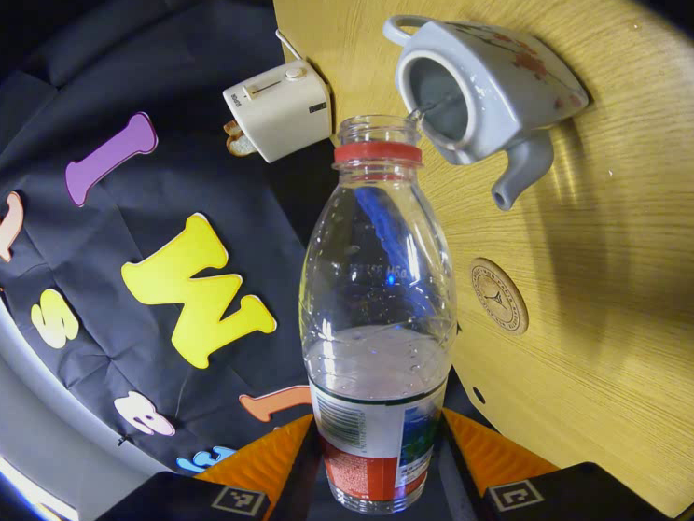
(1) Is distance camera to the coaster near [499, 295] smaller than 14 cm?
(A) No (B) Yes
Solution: (A)
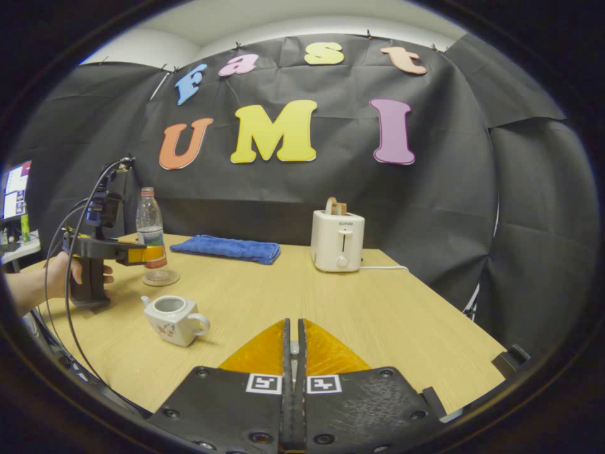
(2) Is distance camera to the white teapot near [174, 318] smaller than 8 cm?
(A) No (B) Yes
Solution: (A)
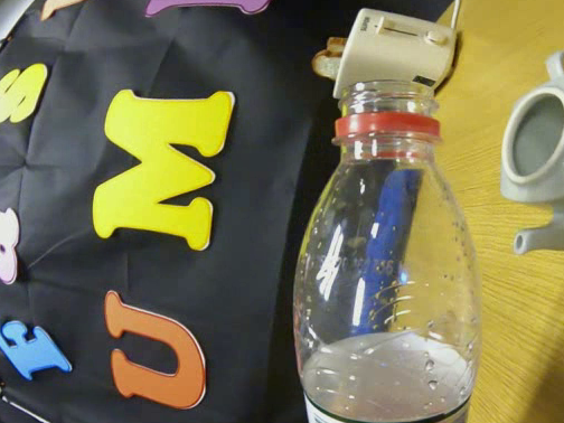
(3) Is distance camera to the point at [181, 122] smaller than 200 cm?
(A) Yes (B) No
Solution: (A)
